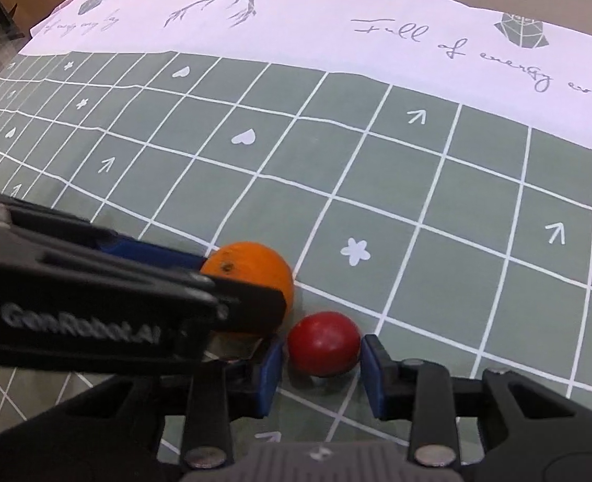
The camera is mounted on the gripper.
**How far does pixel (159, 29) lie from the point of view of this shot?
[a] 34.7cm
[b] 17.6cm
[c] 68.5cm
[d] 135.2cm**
a

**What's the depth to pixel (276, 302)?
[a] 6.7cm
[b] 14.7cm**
b

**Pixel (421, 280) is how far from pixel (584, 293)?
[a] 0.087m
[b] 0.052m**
a

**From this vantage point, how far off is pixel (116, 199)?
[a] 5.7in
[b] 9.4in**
b

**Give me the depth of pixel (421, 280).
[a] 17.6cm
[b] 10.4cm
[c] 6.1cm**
a

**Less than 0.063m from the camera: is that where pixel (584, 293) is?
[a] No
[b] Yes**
a

